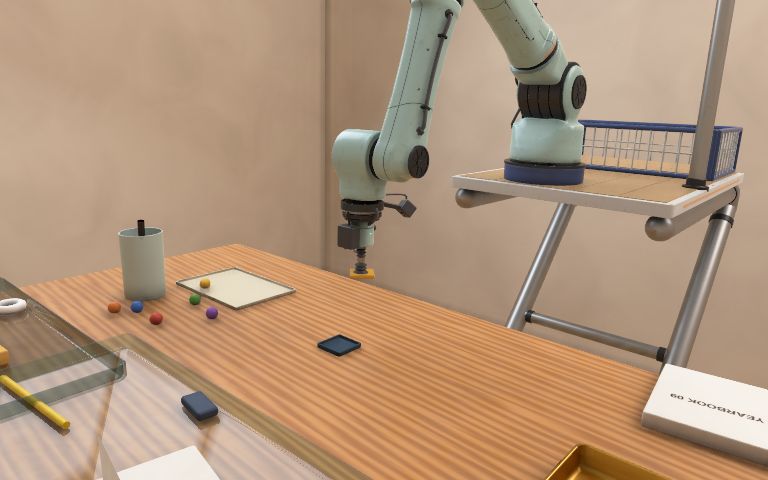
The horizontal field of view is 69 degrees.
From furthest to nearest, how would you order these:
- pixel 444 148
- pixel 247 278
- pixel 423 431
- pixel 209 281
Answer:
pixel 444 148 > pixel 247 278 > pixel 209 281 > pixel 423 431

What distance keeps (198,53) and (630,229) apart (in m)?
2.208

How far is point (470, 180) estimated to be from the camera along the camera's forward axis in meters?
1.240

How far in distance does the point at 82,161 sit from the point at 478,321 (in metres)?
2.143

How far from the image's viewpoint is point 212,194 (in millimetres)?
3005

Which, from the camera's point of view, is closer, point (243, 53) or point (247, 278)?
point (247, 278)

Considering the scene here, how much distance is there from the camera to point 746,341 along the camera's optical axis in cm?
219.3

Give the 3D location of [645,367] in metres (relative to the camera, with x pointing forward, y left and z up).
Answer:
(2.467, -1.150, -0.561)

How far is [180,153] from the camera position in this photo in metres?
2.823

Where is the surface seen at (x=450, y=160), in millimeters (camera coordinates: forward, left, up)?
(2954, -350, 419)

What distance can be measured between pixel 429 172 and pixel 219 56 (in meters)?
1.250

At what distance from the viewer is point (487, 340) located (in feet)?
3.144

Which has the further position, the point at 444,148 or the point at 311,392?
the point at 444,148

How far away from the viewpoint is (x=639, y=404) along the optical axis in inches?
30.20

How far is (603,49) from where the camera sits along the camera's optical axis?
2359 millimetres

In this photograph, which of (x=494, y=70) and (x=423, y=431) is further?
(x=494, y=70)

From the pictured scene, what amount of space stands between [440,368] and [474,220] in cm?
212.2

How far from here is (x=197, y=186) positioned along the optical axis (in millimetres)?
2928

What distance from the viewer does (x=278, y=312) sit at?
1.055 m

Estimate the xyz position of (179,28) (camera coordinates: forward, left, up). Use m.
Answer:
(2.702, 0.985, 1.019)

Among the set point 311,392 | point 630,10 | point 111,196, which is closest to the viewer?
point 311,392

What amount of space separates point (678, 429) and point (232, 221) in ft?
9.011

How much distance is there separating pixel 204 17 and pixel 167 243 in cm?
114.6
